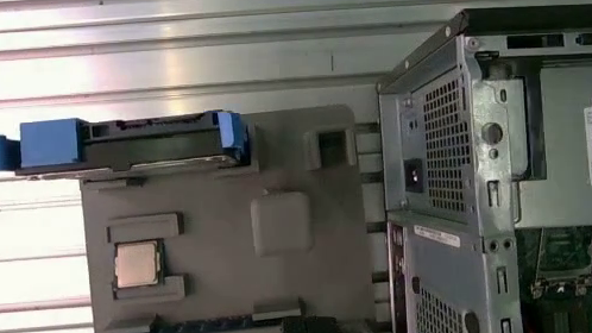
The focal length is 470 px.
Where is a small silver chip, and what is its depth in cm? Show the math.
Location: (138, 258)
Edges: (135, 242), (139, 285)
Span in the image = sqrt((139 - 135)^2 + (285 - 242)^2) = 43 px
True span ≈ 3.3 cm
Distance = focal length * true span / span in the image = 470 * 3.3 / 43 = 36.1 cm
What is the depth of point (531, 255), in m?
0.359
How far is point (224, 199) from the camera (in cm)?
36.8
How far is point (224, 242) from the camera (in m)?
0.366
